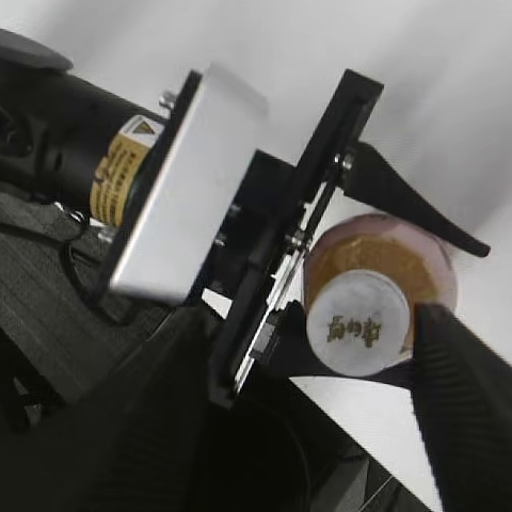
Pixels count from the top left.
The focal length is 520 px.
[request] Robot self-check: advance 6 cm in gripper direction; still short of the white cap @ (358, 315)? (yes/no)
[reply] No.
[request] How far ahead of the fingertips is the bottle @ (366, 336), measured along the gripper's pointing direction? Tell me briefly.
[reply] About 2.6 cm along the axis.
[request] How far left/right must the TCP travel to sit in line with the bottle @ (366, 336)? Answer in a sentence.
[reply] My estimate is 1.7 cm to the right.
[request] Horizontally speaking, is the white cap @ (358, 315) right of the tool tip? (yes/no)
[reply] Yes.
